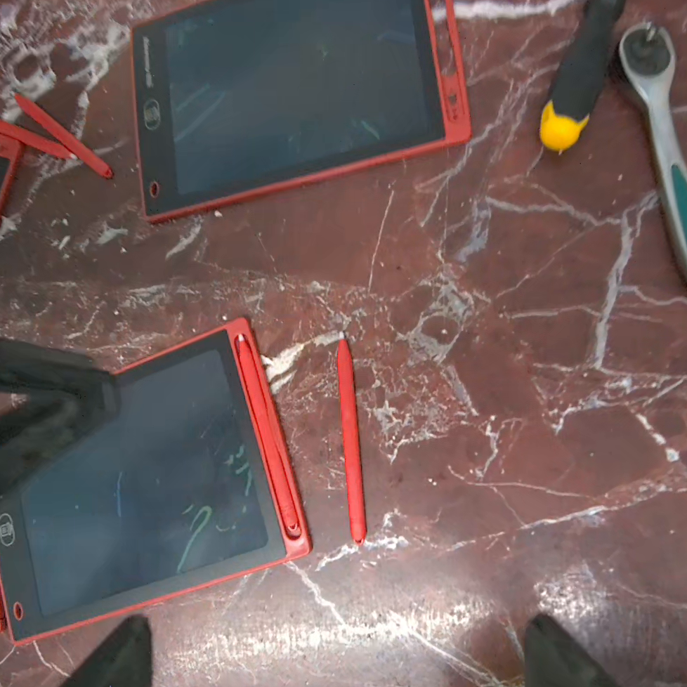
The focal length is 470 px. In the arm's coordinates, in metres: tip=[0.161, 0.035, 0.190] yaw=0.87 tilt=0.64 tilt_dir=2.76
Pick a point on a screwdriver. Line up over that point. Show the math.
Screwdriver: pixel (581, 72)
Going straight down, the gripper lands at: (408, 509)
Offset right in the picture ≈ 0.098 m
Offset up in the picture ≈ 0.220 m
Picture right, in the arm's axes = (cos(yaw), sin(yaw)) = (cos(0.87), sin(0.87)) = (0.645, 0.764)
Picture up, in the arm's axes = (-sin(yaw), cos(yaw)) = (-0.764, 0.645)
Move = offset right * picture right + offset up * picture up = 0.098 * (0.645, 0.764) + 0.220 * (-0.764, 0.645) = (-0.105, 0.217) m
New position = tip + move = (0.161, 0.035) + (-0.105, 0.217) = (0.056, 0.252) m
Distance to move = sqrt((-0.105)^2 + 0.217^2) = 0.241 m
Lined up before the move (within 0.02 m)? 0.241 >= 0.02, so no
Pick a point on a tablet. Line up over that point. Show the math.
Tablet: pixel (164, 508)
Going straight down, the gripper lands at: (408, 509)
Offset right in the picture ≈ -0.157 m
Offset up in the picture ≈ -0.005 m
Picture right, in the arm's axes = (cos(yaw), sin(yaw)) = (cos(0.87), sin(0.87)) = (0.645, 0.764)
Picture up, in the arm's axes = (-sin(yaw), cos(yaw)) = (-0.764, 0.645)
Move = offset right * picture right + offset up * picture up = -0.157 * (0.645, 0.764) + (-0.005) * (-0.764, 0.645) = (-0.097, -0.123) m
New position = tip + move = (0.161, 0.035) + (-0.097, -0.123) = (0.064, -0.088) m
Distance to move = sqrt((-0.097)^2 + (-0.123)^2) = 0.157 m
Lined up before the move (within 0.02 m)? 0.157 >= 0.02, so no
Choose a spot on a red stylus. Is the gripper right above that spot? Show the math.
Red stylus: pixel (342, 350)
Going straight down, the gripper lands at: (408, 509)
Offset right in the picture ≈ -0.039 m
Offset up in the picture ≈ 0.088 m
Picture right, in the arm's axes = (cos(yaw), sin(yaw)) = (cos(0.87), sin(0.87)) = (0.645, 0.764)
Picture up, in the arm's axes = (-sin(yaw), cos(yaw)) = (-0.764, 0.645)
Move = offset right * picture right + offset up * picture up = -0.039 * (0.645, 0.764) + 0.088 * (-0.764, 0.645) = (-0.092, 0.027) m
New position = tip + move = (0.161, 0.035) + (-0.092, 0.027) = (0.069, 0.062) m
Distance to move = sqrt((-0.092)^2 + 0.027^2) = 0.096 m
Lined up (within 0.02 m)? 0.096 >= 0.02, so no
